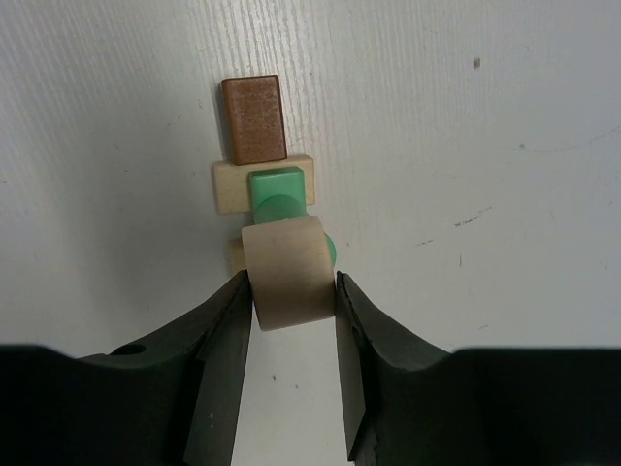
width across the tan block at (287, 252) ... 3.0 cm
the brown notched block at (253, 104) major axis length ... 4.3 cm
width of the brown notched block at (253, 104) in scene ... 2.9 cm
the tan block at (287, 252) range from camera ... 13.6 cm
